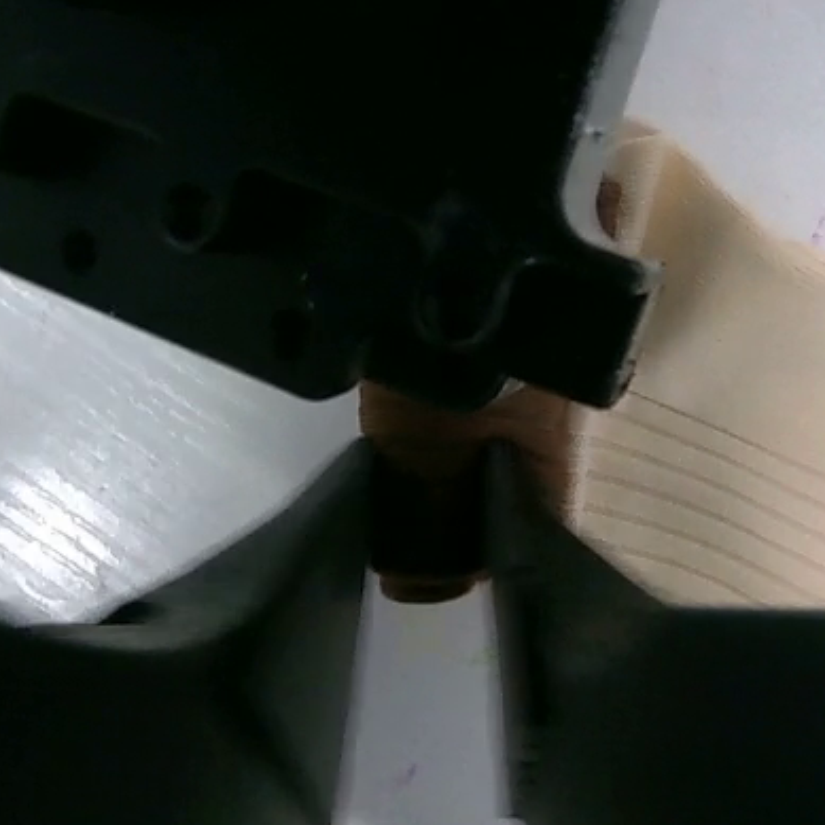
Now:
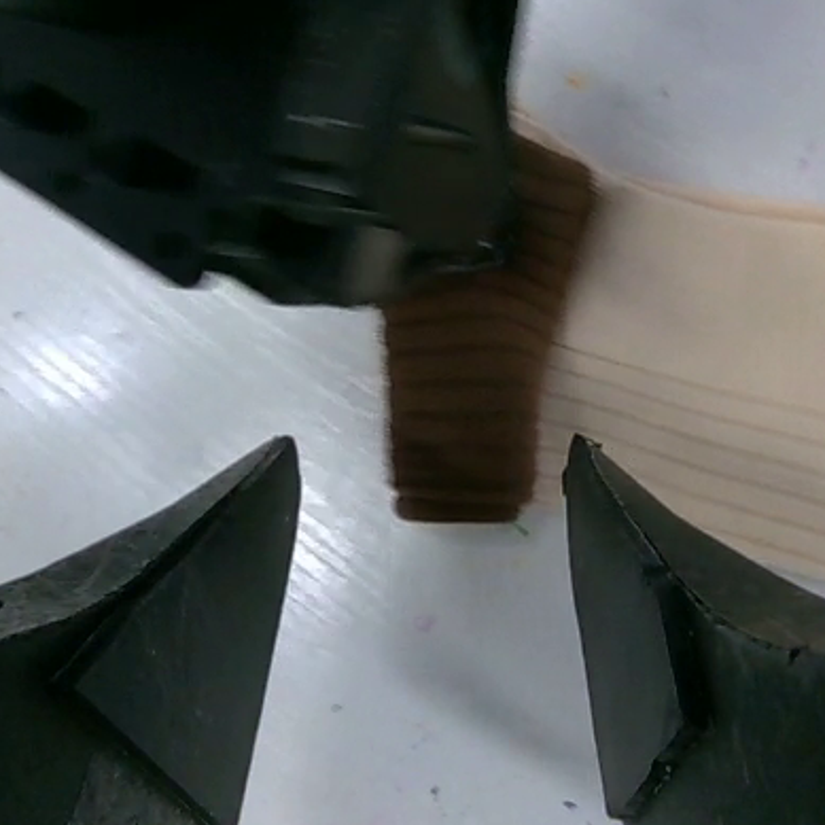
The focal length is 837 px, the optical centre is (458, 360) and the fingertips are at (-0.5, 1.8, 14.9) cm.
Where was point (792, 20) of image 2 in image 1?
[804, 76]
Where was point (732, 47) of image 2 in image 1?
[747, 99]
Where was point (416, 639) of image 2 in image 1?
[397, 791]
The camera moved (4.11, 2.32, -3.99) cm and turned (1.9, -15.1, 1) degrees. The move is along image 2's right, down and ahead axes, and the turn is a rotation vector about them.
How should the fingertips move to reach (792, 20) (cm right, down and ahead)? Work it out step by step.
Match in image 1: (804, 76)
Lens distortion: small
Corrected for the turn = (804, 76) rotated by (-1.9, 15.1, -1) degrees = (1089, 54)
Shift in x = 1089 - 792 = 297 px
Pixels from centre = 1089 - 458 = 631 px
Depth = (focal length × move right - pixels from centre × move ahead) / shift = (837 × 4.11 - 631 × (-3.99)) / 297 = (3440.07 - (-2517.69)) / 297 = 5957.76 / 297 = 20.1 cm
Right of the camera ≈ 8.1 cm
Down from the camera ≈ -8.3 cm
From the fingertips = (right, down, depth) - fingertips = (8.1, -8.3, 20.1) - (-0.5, 1.8, 14.9) = (8.6, -10.1, 5.2) cm
Between the fingers? no
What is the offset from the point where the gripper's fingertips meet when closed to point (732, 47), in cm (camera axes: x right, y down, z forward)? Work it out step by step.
Match in image 1: (747, 99)
Lens distortion: small
Corrected for the turn = (747, 99) rotated by (-1.9, 15.1, -1) degrees = (1015, 87)
Shift in x = 1015 - 732 = 283 px
Pixels from centre = 1015 - 458 = 557 px
Depth = (focal length × move right - pixels from centre × move ahead) / shift = (837 × 4.11 - 557 × (-3.99)) / 283 = (3440.07 - (-2222.43)) / 283 = 5662.5 / 283 = 20.0 cm
Right of the camera = (x - centre x) × depth / focal length = (732 - 458) × 20.0 / 837 = 6.5 cm
Down from the camera = (y - centre y) × depth / focal length = (47 - 360) × 20.0 / 837 = -7.5 cm
From the fingertips = (right, down, depth) - fingertips = (6.5, -7.5, 20.0) - (-0.5, 1.8, 14.9) = (7.0, -9.3, 5.1) cm
Between the fingers? no
